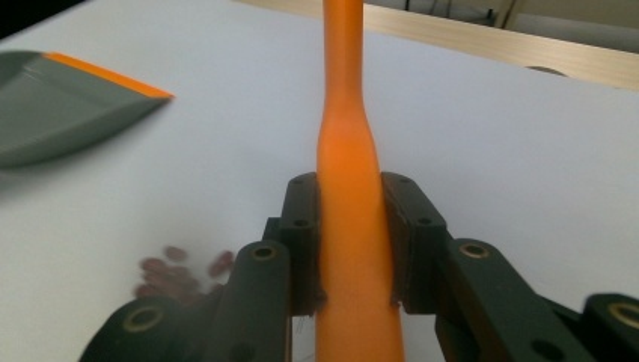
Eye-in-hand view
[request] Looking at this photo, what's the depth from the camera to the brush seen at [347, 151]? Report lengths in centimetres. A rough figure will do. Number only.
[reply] 9
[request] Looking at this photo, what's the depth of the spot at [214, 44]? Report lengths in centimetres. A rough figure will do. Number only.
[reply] 34
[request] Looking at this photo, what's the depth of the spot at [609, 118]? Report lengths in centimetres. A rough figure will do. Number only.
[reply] 24
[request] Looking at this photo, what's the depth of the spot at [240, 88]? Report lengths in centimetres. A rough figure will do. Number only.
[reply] 29
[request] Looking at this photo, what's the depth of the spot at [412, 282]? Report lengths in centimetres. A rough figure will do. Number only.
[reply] 8
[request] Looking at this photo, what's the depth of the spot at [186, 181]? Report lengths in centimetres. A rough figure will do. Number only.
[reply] 23
